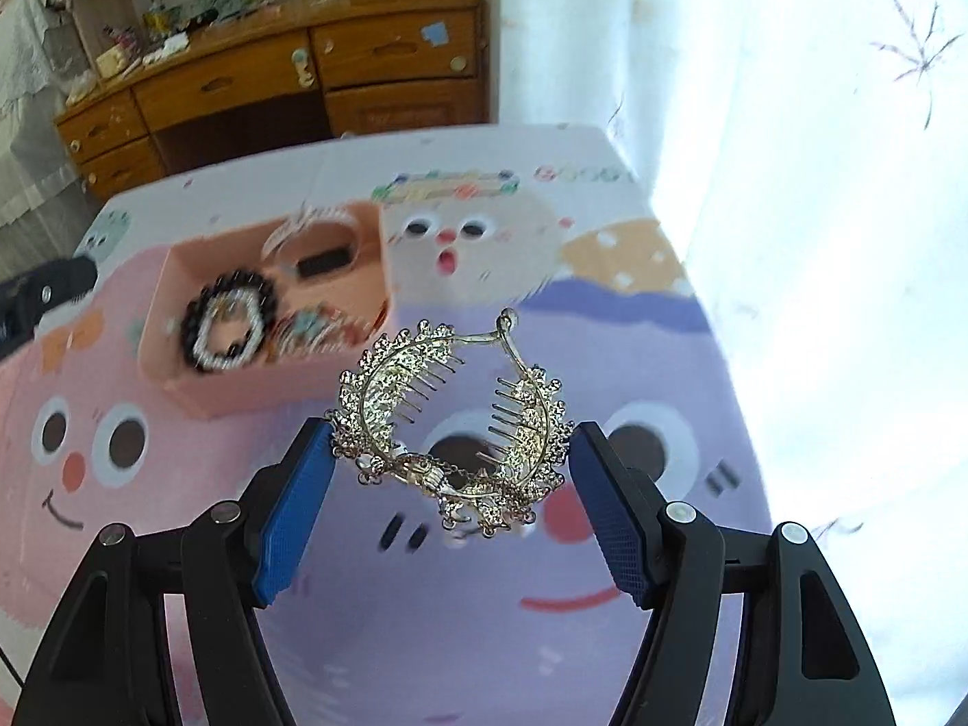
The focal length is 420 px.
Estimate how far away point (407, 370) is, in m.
0.14
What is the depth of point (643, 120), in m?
0.32
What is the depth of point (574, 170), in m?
0.39
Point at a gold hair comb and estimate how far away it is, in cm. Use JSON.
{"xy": [397, 374], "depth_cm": 14.1}
